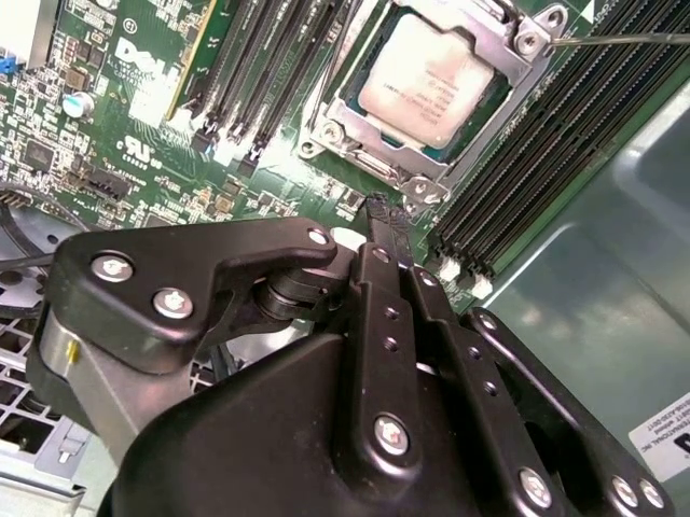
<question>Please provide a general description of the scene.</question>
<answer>A black robotic hand with exposed screws reaches over a green circuit board inside a metal enclosure. The board holds a square processor in a metal socket frame, with rows of long dark slots on either side. A perforated metal section is visible at the lower left, and a smooth grey metal surface lies to the right.</answer>
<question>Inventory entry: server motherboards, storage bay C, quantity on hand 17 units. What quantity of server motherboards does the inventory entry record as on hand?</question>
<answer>The entry records 17 units on hand.</answer>
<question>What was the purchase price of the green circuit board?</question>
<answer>The photo cannot show that.</answer>
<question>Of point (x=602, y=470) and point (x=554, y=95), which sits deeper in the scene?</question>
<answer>Point (x=554, y=95).</answer>
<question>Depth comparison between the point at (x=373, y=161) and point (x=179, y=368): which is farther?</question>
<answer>The point at (x=373, y=161).</answer>
